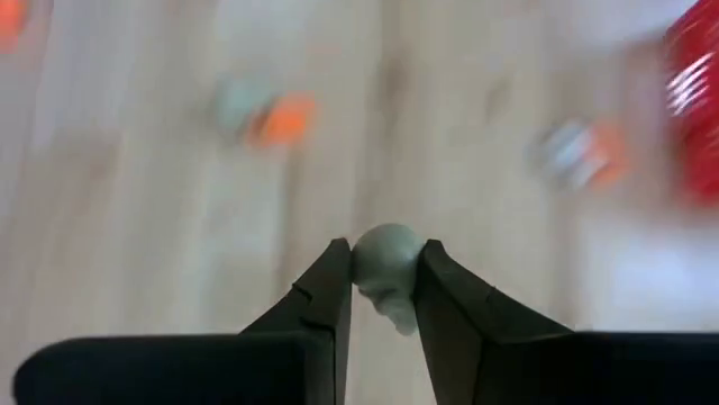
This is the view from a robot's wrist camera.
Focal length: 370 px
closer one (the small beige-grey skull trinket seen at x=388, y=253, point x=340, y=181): The small beige-grey skull trinket seen at x=388, y=253
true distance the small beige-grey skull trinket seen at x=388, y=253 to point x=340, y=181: 12 cm
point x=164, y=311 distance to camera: 19 cm
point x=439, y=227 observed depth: 21 cm
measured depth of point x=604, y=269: 22 cm
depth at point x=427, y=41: 23 cm
